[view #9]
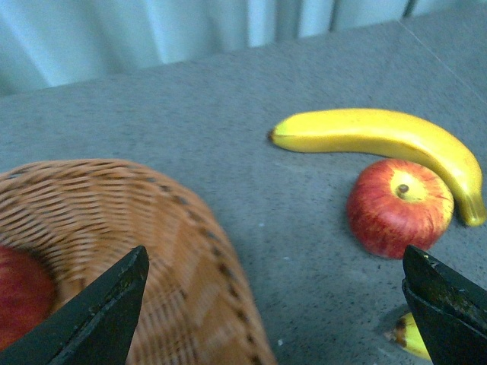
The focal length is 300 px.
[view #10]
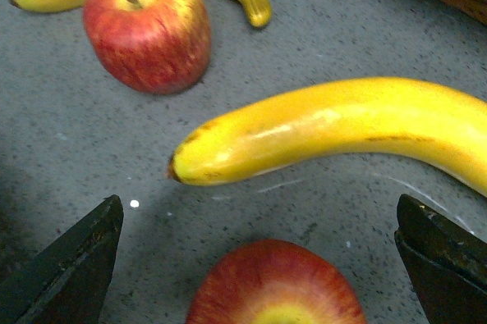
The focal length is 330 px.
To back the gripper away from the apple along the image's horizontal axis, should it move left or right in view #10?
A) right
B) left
A) right
